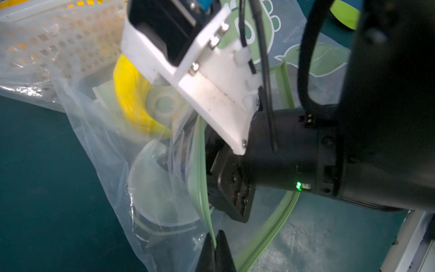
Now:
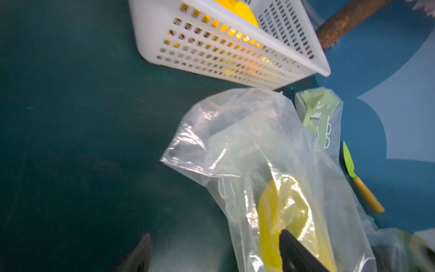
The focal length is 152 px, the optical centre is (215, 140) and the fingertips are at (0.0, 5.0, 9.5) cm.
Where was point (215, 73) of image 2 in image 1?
[102, 62]
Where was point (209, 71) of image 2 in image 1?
[96, 64]
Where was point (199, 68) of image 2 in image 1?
[86, 68]
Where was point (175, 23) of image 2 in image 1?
out of view
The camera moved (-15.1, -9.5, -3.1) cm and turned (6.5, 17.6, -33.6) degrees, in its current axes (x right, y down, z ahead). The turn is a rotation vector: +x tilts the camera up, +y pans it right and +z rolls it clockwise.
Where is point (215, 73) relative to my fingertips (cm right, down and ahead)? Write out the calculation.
Same point in image 1: (102, 62)
Lens distortion: small
Without the rotation = (102, 62) rotated by (-6.5, -17.6, 33.6) degrees = (103, -6)
Shift in x = 103 − 215 = -112 px
Pixels from centre = 103 − 215 = -112 px
Depth = (focal length × move right − pixels from centre × move ahead) ÷ shift = (152 × (-15.1) − (-112) × (-3.1)) ÷ (-112) = (-2295.2 − 347.2) ÷ (-112) = -2642.4 ÷ (-112) = 23.6 cm
Right of the camera ≈ 0.0 cm
Down from the camera ≈ -9.8 cm
Offset = (right, down, depth) − fingertips = (0.0, -9.8, 23.6) − (0.0, 5.0, 9.5) = (0.0, -14.8, 14.1) cm
Between the fingers? no
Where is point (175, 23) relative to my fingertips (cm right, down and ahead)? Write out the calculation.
Same point in image 1: out of view, so can't triangulate
Depth ≈ 13.4 cm
Right of the camera ≈ -3.5 cm
Down from the camera ≈ -9.6 cm
Offset = (right, down, depth) − fingertips = (-3.5, -9.6, 13.4) − (0.0, 5.0, 9.5) = (-3.5, -14.6, 3.9) cm
Between the fingers? no
